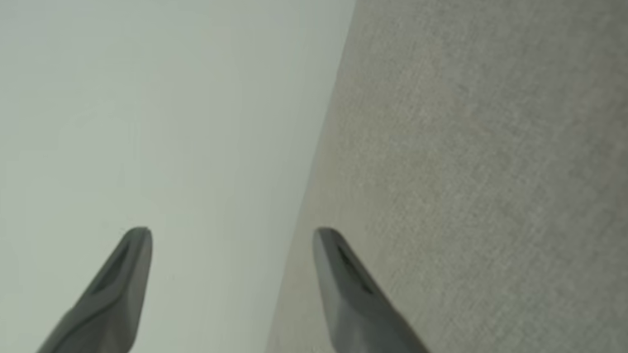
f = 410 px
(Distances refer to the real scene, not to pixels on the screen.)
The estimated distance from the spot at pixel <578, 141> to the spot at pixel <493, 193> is four centimetres.
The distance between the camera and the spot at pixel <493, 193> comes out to nineteen centimetres.
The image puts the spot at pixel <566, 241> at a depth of fifteen centimetres.
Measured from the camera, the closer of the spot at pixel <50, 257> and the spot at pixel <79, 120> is the spot at pixel <79, 120>.
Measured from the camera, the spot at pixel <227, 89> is fifty-eight centimetres away.
